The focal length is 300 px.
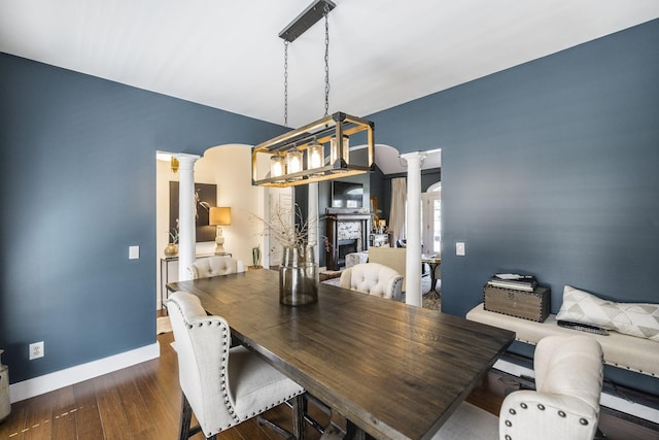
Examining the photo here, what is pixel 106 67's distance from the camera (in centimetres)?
253

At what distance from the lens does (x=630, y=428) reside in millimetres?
1967

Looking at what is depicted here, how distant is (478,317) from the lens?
2508 mm

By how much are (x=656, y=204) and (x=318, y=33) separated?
8.42 ft

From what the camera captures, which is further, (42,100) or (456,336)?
(42,100)

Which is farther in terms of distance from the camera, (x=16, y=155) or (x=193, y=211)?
(x=193, y=211)

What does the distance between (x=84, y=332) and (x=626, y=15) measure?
4.78m

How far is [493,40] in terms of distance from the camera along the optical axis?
2.18m

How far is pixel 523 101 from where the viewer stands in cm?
255

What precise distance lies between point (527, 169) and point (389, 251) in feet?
8.53

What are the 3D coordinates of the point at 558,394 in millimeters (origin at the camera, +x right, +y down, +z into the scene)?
(598, 454, 781)

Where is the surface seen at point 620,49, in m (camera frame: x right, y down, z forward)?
(2.07, -1.21, 2.12)

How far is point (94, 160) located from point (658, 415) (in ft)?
15.4

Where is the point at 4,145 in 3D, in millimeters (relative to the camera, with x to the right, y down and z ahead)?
(-2512, -573, 2312)

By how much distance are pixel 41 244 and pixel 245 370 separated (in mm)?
2182

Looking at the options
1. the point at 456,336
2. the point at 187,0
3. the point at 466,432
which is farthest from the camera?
the point at 187,0

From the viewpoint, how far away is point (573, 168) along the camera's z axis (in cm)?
233

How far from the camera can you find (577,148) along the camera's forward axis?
231 cm

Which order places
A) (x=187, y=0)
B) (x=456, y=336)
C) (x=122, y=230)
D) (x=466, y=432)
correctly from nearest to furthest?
(x=466, y=432), (x=456, y=336), (x=187, y=0), (x=122, y=230)

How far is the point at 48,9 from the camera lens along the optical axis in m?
1.83

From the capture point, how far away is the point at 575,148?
2320mm

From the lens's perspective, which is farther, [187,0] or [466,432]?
[187,0]

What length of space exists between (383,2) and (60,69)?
2.71 m
